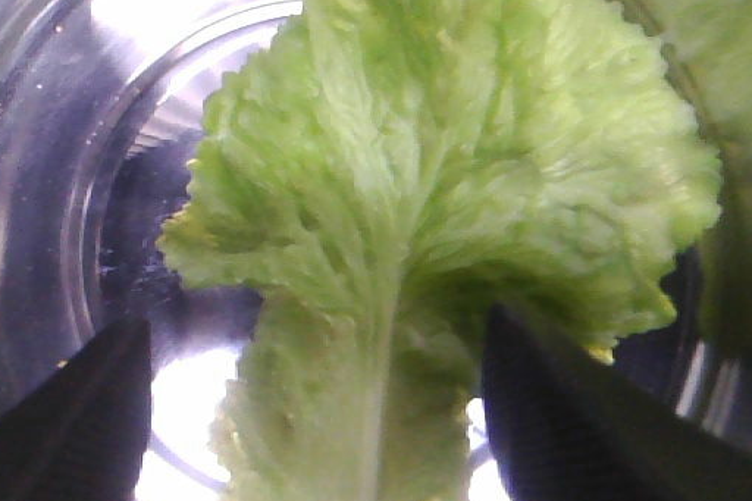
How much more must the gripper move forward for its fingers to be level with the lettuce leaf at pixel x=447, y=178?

14 mm

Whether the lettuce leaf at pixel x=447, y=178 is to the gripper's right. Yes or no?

Yes

